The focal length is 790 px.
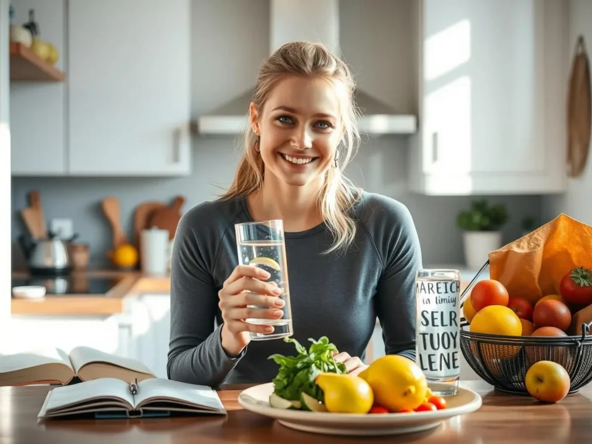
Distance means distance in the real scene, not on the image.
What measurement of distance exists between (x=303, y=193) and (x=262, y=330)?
668mm

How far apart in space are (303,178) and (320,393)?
0.71 m

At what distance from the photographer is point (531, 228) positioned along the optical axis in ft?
12.8

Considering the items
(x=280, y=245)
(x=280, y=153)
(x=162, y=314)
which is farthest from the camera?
(x=162, y=314)

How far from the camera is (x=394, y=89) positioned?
3898mm

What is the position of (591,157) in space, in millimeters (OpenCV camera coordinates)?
(1244, -271, 3316)

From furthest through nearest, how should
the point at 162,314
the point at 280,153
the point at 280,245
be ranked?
the point at 162,314 > the point at 280,153 > the point at 280,245

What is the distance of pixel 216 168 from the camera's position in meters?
3.92

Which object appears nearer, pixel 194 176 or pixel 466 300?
pixel 466 300

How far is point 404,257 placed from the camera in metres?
1.81

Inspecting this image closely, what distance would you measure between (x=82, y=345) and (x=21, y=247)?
1147mm

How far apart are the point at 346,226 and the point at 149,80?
6.56ft

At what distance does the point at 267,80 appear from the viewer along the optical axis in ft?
5.85

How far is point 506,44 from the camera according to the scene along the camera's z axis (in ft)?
11.6

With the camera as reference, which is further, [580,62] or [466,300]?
[580,62]

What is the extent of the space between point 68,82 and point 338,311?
7.31ft

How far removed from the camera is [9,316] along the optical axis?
2506 mm

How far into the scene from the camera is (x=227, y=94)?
12.7 ft

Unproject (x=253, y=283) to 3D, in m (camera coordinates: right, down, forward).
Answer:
(-0.07, 0.10, 1.24)

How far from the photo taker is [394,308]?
1792 mm

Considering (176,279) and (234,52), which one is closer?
(176,279)

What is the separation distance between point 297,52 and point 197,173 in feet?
7.25

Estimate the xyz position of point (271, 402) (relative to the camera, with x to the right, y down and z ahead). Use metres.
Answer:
(-0.03, 0.26, 1.13)
